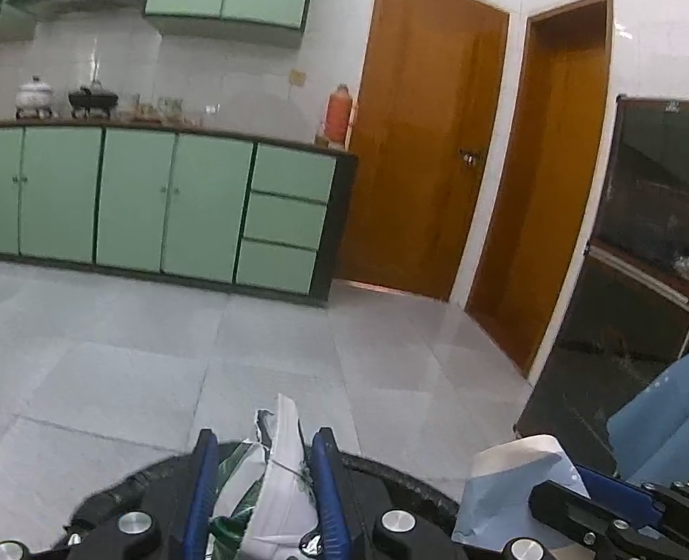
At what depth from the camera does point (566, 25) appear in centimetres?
192.9

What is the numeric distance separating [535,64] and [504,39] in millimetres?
263

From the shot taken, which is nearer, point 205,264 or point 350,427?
point 350,427

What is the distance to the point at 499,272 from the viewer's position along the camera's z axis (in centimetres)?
249.4

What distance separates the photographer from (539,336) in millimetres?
1962

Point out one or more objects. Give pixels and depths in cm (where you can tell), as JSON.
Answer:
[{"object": "cup", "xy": [511, 495], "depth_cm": 16.5}, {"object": "black-lined trash bin", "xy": [412, 495], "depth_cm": 32.6}, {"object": "dark cabinet", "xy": [651, 288]}]

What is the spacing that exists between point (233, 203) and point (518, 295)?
1.59 m

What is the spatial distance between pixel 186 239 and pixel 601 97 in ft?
7.00

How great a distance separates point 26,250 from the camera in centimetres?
175.4

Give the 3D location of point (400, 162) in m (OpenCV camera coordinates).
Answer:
(0.340, -0.687, 2.451)

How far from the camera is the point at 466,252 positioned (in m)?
2.68

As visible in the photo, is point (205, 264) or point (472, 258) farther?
point (472, 258)

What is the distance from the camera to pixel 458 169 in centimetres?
252.1

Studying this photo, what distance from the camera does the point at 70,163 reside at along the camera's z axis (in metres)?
1.67

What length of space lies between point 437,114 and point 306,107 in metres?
0.77

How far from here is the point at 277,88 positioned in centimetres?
221.3

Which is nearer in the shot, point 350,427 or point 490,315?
point 350,427

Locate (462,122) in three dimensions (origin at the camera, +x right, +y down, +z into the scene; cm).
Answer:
(73.8, -95.7, 243.5)
